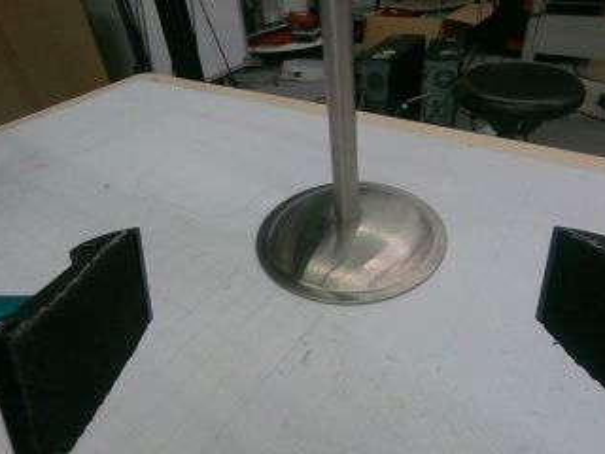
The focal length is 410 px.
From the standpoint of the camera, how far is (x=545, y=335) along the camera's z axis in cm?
23.8

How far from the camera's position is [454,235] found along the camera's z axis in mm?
315

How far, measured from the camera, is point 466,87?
1.097 m

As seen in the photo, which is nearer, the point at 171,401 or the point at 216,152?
the point at 171,401

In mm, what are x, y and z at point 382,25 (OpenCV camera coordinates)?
(488, -1226, 2494)

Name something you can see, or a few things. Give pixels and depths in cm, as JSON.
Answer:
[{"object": "stand", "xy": [352, 243], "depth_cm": 31.4}]

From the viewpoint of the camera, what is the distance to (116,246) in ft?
0.259

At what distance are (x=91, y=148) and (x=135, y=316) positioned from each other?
1.663 ft

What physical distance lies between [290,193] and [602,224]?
0.250 meters

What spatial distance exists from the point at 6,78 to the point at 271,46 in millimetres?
1602

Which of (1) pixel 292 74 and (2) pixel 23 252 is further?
(1) pixel 292 74

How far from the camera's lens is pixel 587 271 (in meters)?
0.078

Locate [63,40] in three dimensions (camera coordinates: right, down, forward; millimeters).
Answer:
(-1050, -818, 1778)

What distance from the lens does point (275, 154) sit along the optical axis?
1.487 feet

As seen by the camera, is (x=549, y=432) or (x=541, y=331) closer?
(x=549, y=432)

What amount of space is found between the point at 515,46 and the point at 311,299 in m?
2.743

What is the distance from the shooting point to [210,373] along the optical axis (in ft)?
0.786

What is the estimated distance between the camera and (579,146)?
5.320ft
